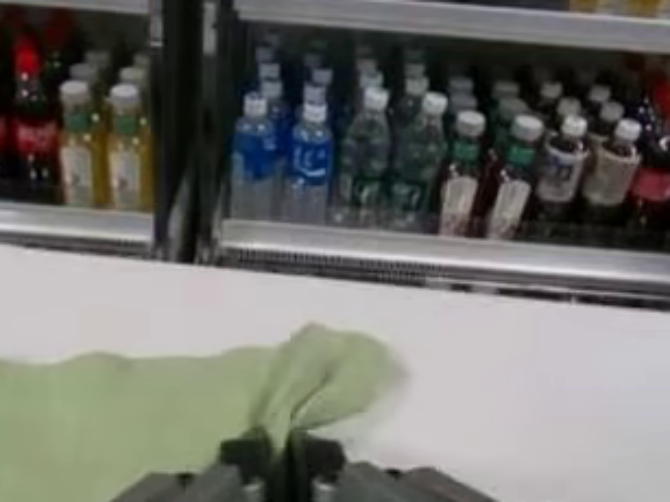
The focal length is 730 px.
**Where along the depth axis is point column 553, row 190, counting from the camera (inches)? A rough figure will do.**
43 in

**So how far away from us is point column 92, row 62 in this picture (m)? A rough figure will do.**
1.07 m

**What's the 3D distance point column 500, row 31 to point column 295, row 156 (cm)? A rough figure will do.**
31 cm

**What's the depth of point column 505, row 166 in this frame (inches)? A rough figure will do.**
42 in

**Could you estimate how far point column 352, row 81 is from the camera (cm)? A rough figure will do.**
109 cm

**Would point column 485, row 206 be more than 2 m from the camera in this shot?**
no

